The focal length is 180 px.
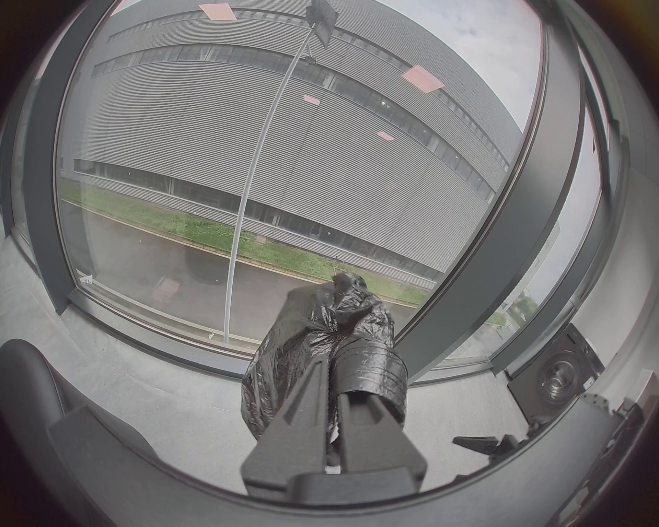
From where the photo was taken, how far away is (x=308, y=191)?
35.0 centimetres

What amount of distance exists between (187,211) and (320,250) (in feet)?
1.07

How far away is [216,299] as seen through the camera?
462 mm

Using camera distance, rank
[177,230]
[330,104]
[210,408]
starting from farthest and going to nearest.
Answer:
[210,408], [177,230], [330,104]

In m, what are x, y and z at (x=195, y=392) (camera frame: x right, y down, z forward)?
(-0.453, 0.431, 0.427)

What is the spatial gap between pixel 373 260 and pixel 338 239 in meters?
0.12

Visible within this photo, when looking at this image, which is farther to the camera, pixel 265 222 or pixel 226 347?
pixel 226 347

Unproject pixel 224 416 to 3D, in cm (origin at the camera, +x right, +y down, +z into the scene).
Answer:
(-34.4, 49.3, 41.4)

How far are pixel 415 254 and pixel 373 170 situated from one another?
25.6 cm

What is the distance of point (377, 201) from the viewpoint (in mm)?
377

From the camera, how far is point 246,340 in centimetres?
56.7

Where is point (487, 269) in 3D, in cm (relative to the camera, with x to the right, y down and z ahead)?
(43.6, 1.2, 39.2)

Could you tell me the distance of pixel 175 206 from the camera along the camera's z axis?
31.5 cm

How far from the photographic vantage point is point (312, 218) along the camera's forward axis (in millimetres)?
381

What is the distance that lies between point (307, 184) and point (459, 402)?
140.1cm

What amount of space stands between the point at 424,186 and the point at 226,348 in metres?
0.81

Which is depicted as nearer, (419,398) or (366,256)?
(366,256)

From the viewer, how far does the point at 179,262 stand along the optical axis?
1.273 ft

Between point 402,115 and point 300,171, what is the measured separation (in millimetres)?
244

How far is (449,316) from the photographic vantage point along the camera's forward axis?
468 mm

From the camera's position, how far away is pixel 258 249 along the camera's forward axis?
40.4 cm

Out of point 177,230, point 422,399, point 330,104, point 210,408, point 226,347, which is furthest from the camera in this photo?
point 422,399

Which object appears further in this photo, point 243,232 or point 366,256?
point 366,256
